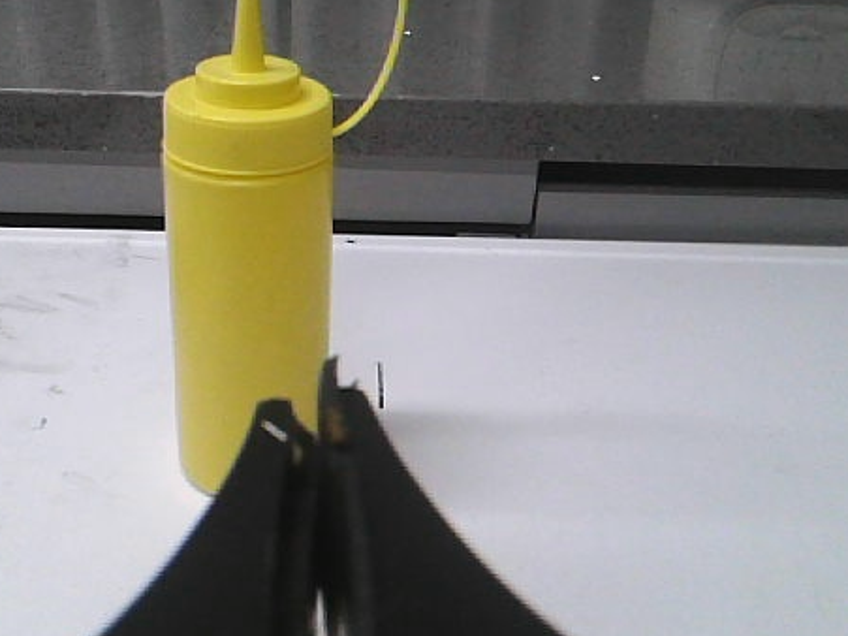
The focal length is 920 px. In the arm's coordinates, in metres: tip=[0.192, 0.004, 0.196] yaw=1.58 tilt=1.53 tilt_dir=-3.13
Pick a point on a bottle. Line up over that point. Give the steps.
Bottle: pixel (249, 281)
Spot straight below the gripper: below the image
Offset right in the image ≈ -0.024 m
Offset up in the image ≈ 0.198 m
Image right, in the arm's axes = (cos(yaw), sin(yaw)) = (cos(1.58), sin(1.58)) = (-0.009, 1.000)
Image up, in the arm's axes = (-sin(yaw), cos(yaw)) = (-1.000, -0.009)
Move = offset right × image right + offset up × image up = -0.024 × (-0.009, 1.000) + 0.198 × (-1.000, -0.009) = (-0.198, -0.026) m
New position = tip + move = (0.192, 0.004) + (-0.198, -0.026) = (-0.006, -0.022) m
Distance to move = √((-0.198)² + (-0.026)²) = 0.200 m
Lined up to begin with (within 0.02 m)? 0.200 ≥ 0.02, so no
